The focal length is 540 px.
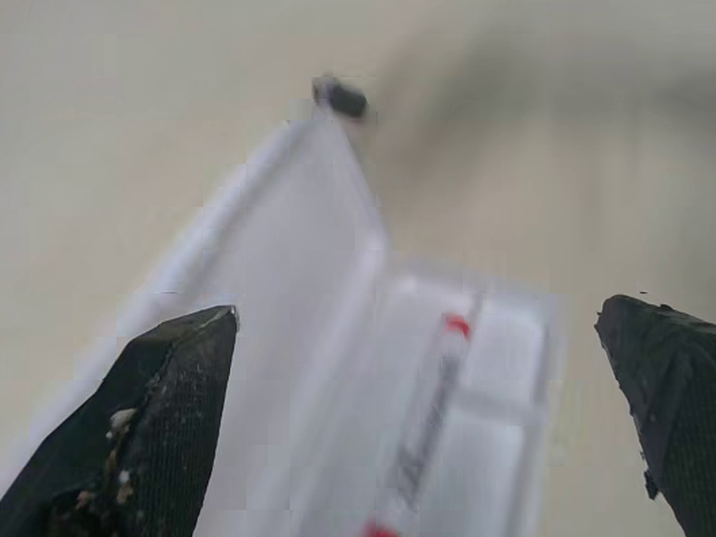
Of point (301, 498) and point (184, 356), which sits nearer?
point (184, 356)

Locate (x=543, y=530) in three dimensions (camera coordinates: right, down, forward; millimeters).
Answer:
(67, 95, 188)

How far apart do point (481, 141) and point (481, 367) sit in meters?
0.157

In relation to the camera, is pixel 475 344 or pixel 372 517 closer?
pixel 372 517

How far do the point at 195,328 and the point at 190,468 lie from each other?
0.021 metres

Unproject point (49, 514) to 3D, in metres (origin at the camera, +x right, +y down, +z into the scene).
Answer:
(-0.032, 0.026, 0.056)

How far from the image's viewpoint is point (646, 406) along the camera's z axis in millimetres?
84

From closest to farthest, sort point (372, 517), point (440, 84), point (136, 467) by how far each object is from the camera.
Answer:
point (136, 467), point (372, 517), point (440, 84)

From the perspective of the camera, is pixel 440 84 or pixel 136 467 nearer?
pixel 136 467

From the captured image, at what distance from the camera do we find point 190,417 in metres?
0.079

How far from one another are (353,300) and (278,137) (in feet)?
0.305

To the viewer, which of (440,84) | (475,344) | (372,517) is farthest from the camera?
(440,84)

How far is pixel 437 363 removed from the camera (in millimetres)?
233

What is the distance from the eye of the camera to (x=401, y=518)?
0.633 feet

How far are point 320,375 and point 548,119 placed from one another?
226mm

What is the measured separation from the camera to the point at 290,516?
7.69 inches

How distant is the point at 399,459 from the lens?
0.207 m

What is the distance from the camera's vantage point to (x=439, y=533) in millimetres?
189

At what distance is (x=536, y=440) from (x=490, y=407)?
22 mm

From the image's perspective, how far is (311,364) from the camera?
0.767ft

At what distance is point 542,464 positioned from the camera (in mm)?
203

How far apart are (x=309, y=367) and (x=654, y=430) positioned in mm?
167

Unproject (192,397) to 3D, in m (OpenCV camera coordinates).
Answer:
(-0.025, 0.019, 0.080)
